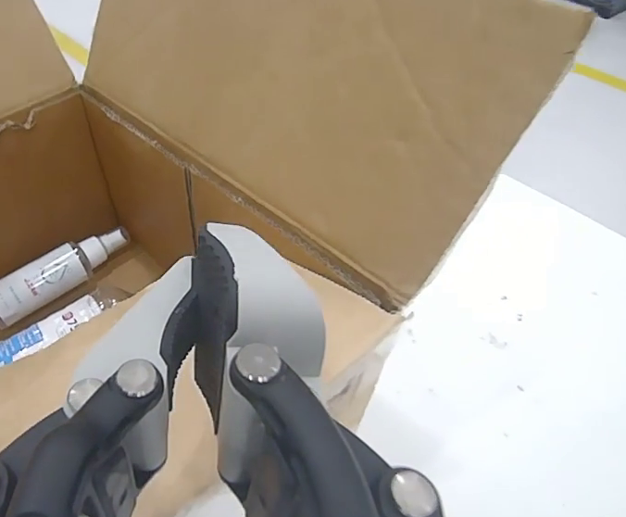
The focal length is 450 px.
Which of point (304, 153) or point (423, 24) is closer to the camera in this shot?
point (423, 24)

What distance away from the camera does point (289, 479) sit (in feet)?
0.25

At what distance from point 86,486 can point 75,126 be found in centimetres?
35.1

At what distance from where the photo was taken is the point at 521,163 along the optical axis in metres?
1.59

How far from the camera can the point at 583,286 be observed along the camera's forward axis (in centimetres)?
43.1

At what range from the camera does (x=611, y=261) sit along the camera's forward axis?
1.485ft

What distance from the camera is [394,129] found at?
19.8 cm

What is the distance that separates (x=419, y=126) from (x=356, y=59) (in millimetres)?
43

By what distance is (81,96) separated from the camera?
1.080 ft

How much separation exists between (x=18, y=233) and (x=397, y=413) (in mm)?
341

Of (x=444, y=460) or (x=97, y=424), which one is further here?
(x=444, y=460)

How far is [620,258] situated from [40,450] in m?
0.51

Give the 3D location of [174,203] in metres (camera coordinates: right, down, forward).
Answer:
(-0.099, -0.038, 0.305)

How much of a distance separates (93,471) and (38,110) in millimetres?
336

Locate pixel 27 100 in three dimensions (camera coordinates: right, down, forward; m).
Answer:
(-0.220, -0.123, 0.304)

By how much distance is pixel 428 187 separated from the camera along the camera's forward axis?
192mm

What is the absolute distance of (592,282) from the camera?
17.09 inches

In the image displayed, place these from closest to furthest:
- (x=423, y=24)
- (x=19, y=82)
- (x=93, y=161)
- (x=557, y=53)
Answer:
(x=557, y=53) < (x=423, y=24) < (x=19, y=82) < (x=93, y=161)

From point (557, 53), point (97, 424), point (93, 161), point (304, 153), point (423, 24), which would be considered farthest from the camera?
point (93, 161)

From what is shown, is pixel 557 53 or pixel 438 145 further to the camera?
pixel 438 145

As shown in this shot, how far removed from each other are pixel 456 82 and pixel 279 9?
0.10 metres

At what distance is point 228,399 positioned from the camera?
0.09 meters

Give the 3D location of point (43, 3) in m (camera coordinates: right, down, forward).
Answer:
(-1.665, -1.613, 2.457)
